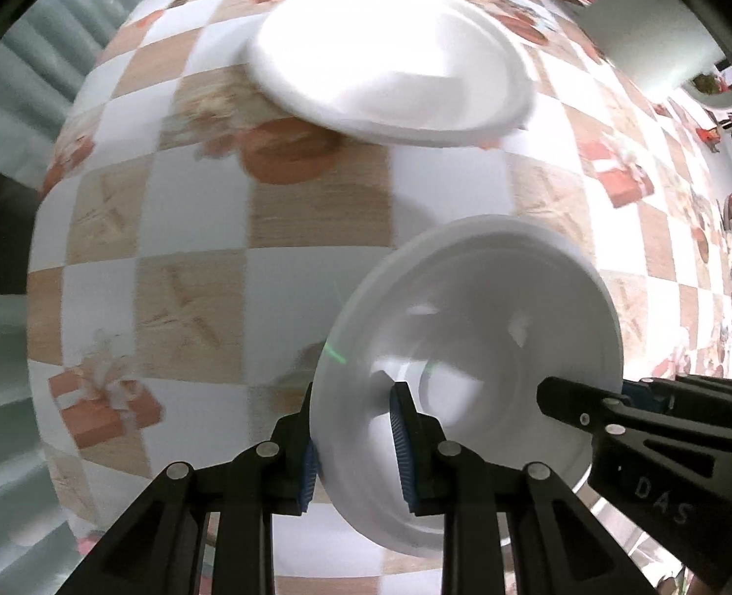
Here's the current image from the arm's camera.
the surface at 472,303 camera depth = 13.1 centimetres.
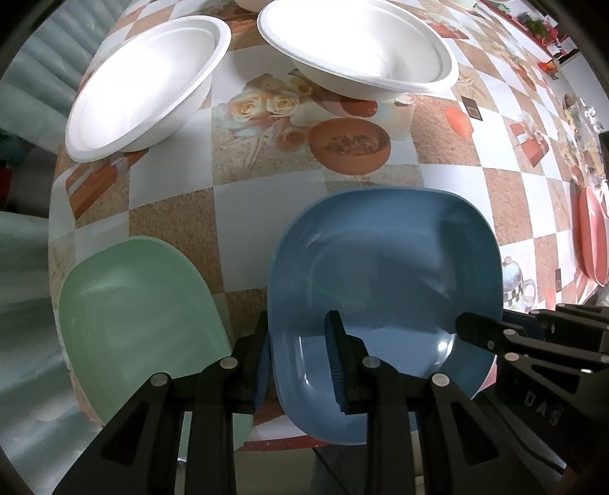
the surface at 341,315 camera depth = 13.4 centimetres.
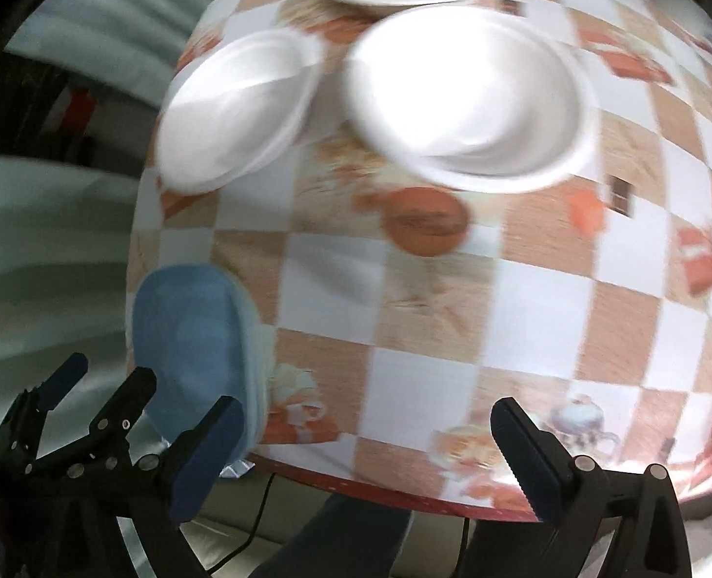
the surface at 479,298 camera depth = 17.6 centimetres.
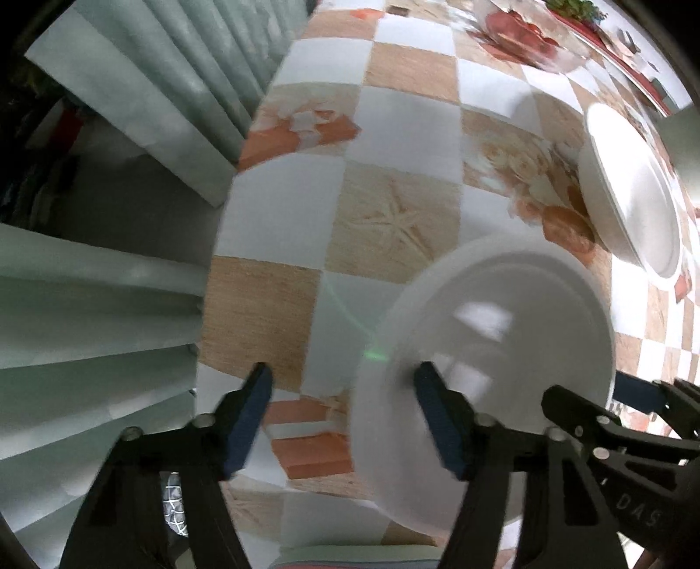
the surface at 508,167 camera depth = 12.9 centimetres.
